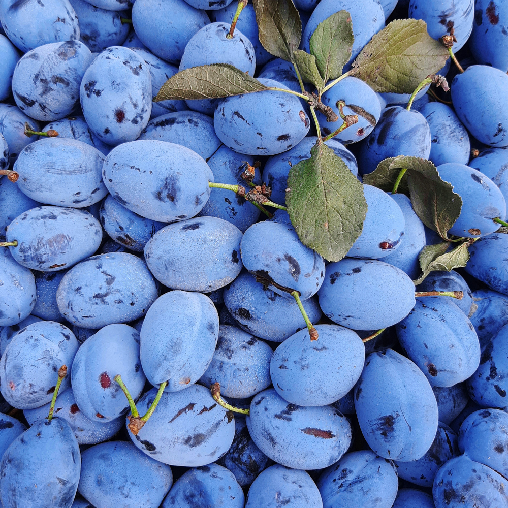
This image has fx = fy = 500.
(1) Before the grasp: does the green leaf seen at (x=325, y=203) fit within a 72 millimeters grip aperture? Format: JSON
Solution: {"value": true}
(2) How long do you think the blue plum seen at (x=395, y=407) is in mm? Format: JSON
Solution: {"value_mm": 43}
(3) Planning a pinch grasp on the blue plum seen at (x=395, y=407): how wide is it in mm? Format: JSON
Solution: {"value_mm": 30}
(4) Could you tell me how long the green leaf seen at (x=325, y=203) is in the real world in mm? Format: JSON
Solution: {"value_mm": 45}
(5) Could you work out the distance between the blue plum seen at (x=395, y=407) and the green leaf seen at (x=325, y=203) in mm? Format: JSON
Solution: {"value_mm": 81}
